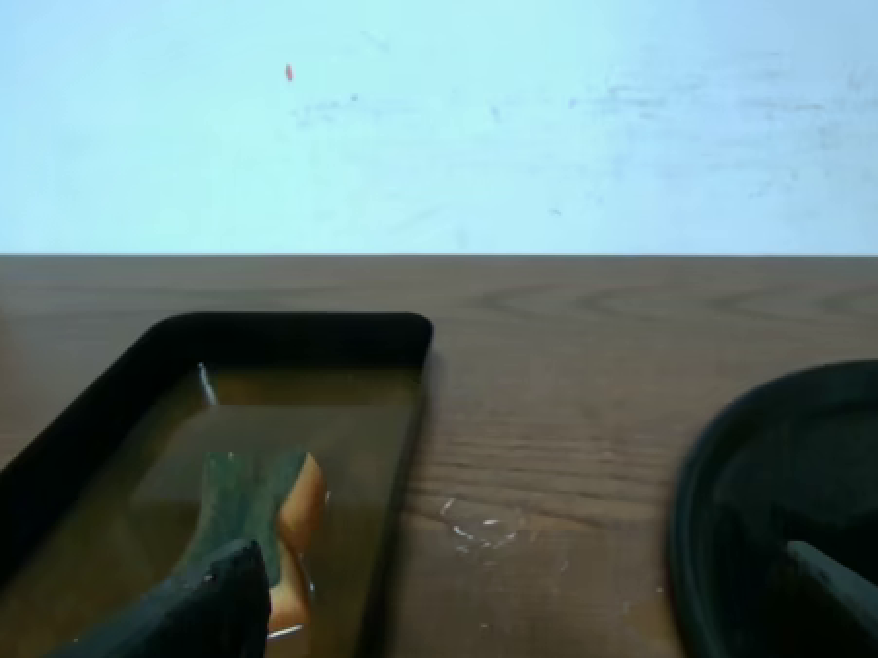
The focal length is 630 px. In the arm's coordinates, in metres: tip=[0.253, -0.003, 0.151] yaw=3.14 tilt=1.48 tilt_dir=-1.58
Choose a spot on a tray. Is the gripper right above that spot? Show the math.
Tray: at (248, 363)
Going straight down, the gripper lands: below the picture
Gap right in the picture ≈ -0.187 m
Gap up in the picture ≈ 0.309 m
Picture right, in the arm's axes = (cos(yaw), sin(yaw)) = (cos(3.14), sin(3.14)) = (-1.000, 0.002)
Picture up, in the arm's axes = (-sin(yaw), cos(yaw)) = (-0.002, -1.000)
Move = gap right × picture right + gap up × picture up = -0.187 × (-1.000, 0.002) + 0.309 × (-0.002, -1.000) = (0.186, -0.309) m
Target = tip + move = (0.253, -0.003) + (0.186, -0.309) = (0.439, -0.312) m
Length of the move = √(0.186² + (-0.309)²) = 0.361 m
Lined up (within 0.02 m)? 0.361 ≥ 0.02, so no
